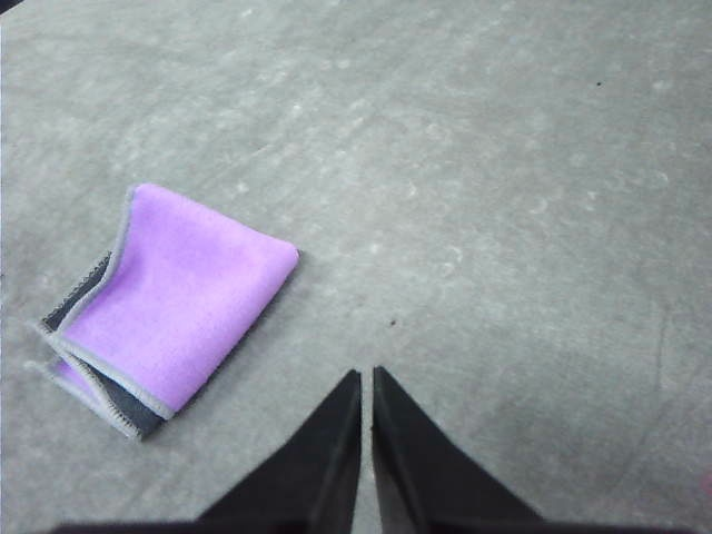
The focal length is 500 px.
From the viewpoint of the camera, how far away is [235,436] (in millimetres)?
259

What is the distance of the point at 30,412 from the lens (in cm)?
29.6

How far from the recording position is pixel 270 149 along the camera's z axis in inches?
15.77

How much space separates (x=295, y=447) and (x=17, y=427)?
0.286 m

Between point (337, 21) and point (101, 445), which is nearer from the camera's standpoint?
point (101, 445)

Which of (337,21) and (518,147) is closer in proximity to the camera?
(518,147)

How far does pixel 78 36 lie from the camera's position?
2.034ft

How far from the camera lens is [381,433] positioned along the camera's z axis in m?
0.098

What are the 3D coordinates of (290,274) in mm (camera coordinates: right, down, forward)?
(-47, 5, 317)

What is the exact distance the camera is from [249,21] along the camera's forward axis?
21.48 inches

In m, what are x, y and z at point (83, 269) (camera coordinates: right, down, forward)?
(-0.200, 0.003, 0.360)

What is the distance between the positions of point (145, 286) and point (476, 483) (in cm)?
28.3

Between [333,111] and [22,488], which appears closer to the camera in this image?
[22,488]

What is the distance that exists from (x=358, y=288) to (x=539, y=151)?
15.5 centimetres

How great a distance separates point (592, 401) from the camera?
23.4 cm

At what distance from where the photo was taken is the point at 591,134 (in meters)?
0.338

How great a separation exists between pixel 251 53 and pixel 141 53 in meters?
0.141

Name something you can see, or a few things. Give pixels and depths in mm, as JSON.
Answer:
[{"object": "cloth", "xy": [168, 302], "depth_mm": 299}]
